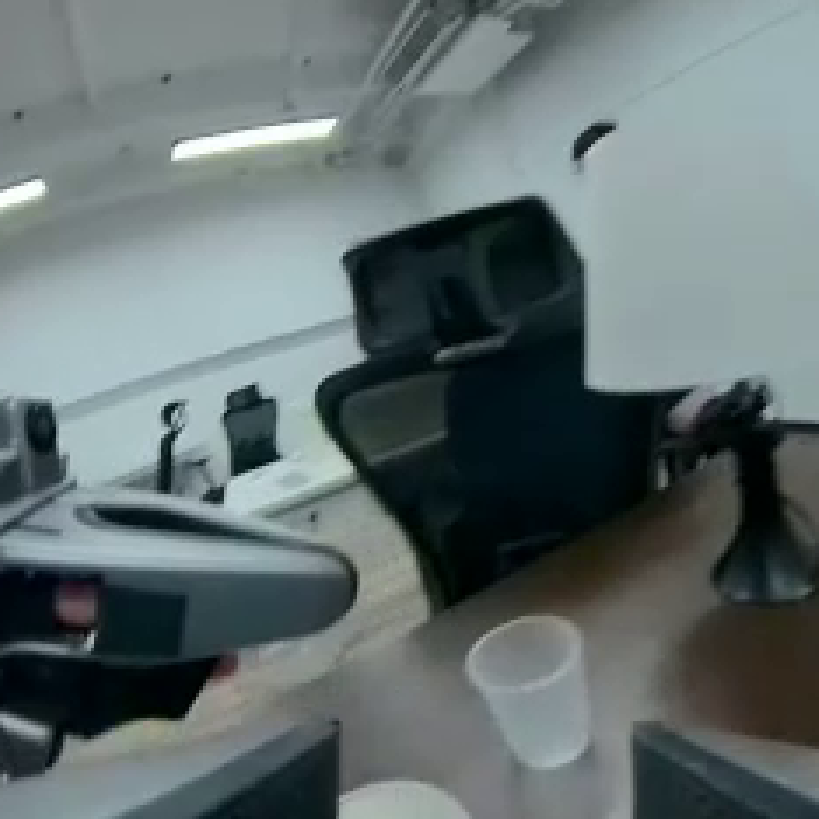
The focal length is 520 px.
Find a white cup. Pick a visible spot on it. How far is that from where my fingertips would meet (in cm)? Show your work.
Where the fingertips would meet: pixel (446, 716), depth ≈ 10.7 cm
White cup: pixel (526, 670), depth ≈ 33.7 cm
Ahead = object depth − fingertip depth = 33.7 − 10.7 = 23.0 cm
Right of the fingertips ≈ 3.8 cm
Down from the fingertips ≈ 8.1 cm
Distance = √(ahead² + right² + down²) = √(23.0² + 3.8² + 8.1²) = 24.7 cm
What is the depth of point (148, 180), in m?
3.669
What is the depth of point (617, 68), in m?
2.659
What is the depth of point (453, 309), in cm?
61.2
